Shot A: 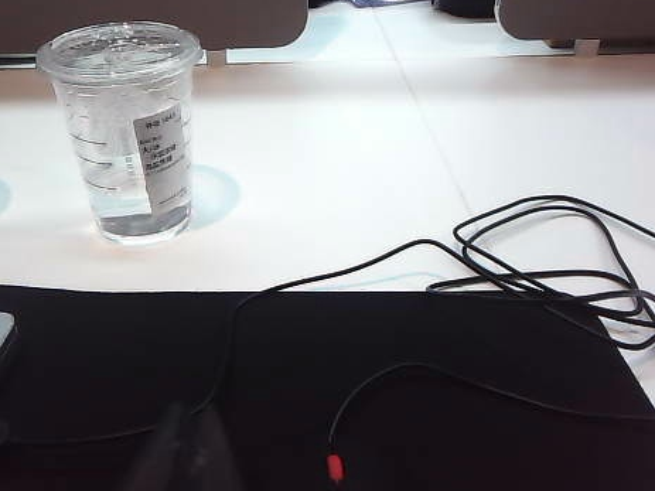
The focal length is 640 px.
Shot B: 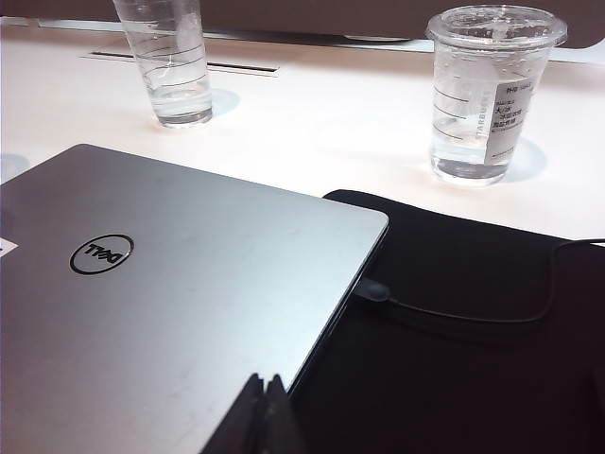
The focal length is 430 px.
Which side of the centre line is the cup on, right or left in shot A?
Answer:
left
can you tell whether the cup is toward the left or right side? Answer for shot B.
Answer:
left
